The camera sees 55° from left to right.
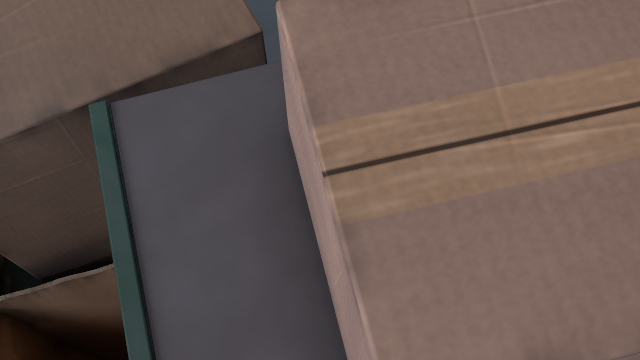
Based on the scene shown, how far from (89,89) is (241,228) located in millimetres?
196

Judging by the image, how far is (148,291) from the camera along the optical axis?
0.41 meters

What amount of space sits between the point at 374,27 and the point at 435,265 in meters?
0.13

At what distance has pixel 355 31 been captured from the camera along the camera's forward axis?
322mm

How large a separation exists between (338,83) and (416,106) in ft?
0.13

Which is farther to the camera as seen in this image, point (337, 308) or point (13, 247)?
point (13, 247)

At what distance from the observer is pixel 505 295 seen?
0.26 m

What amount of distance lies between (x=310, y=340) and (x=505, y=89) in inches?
7.79

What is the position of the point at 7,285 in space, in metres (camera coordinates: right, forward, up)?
(-0.552, 1.078, -0.187)

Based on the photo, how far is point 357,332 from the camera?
28.6cm

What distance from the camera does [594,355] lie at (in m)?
0.25

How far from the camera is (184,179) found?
44.1cm

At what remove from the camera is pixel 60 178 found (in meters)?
0.57

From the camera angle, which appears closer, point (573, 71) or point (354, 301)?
point (354, 301)

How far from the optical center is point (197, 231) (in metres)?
0.42

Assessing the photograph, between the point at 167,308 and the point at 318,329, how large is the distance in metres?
0.10

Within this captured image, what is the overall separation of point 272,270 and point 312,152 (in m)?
0.13

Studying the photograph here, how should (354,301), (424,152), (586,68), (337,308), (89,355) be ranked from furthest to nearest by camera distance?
(89,355) > (337,308) > (586,68) > (424,152) > (354,301)

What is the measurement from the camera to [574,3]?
0.33 meters

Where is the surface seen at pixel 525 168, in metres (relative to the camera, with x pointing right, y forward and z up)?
(0.097, 0.287, 0.005)

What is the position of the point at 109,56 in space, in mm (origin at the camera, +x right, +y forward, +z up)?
(-181, 525, 106)

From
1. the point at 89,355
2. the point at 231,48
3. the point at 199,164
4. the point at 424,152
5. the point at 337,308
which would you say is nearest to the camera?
the point at 424,152

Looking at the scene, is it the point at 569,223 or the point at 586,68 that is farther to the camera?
the point at 586,68
